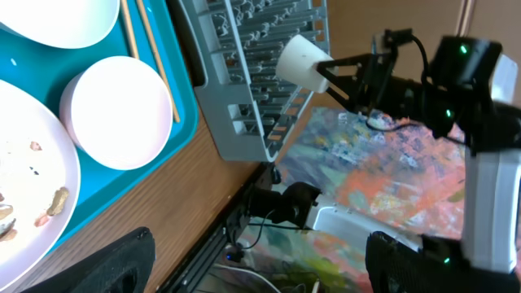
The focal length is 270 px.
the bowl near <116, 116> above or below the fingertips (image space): above
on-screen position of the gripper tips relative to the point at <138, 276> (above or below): above
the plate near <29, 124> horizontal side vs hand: left
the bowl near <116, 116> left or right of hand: left
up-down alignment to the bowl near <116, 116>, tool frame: 1.3 inches down
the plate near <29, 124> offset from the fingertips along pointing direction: 5.8 inches
